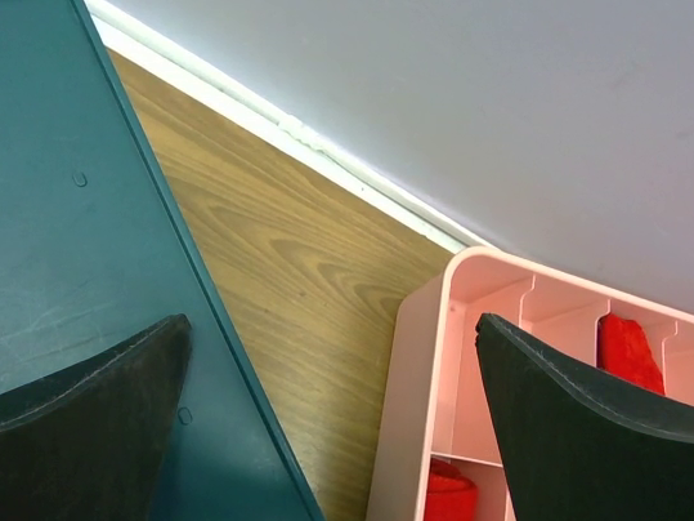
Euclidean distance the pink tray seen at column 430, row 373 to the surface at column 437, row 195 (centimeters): 16
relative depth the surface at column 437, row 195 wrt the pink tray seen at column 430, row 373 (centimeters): 12
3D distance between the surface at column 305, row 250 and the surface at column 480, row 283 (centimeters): 12
